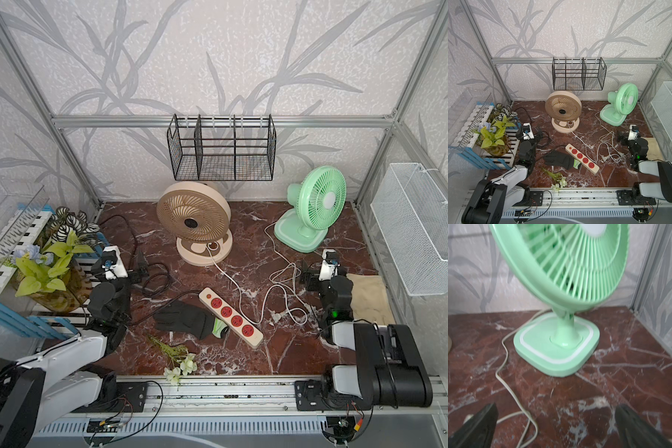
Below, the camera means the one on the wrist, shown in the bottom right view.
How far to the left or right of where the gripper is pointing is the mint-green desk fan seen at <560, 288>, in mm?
Right: 5 millimetres
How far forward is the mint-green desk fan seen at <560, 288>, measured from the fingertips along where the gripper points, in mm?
Around 84 millimetres
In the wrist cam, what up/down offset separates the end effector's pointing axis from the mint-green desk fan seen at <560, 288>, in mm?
Up: 71 millimetres
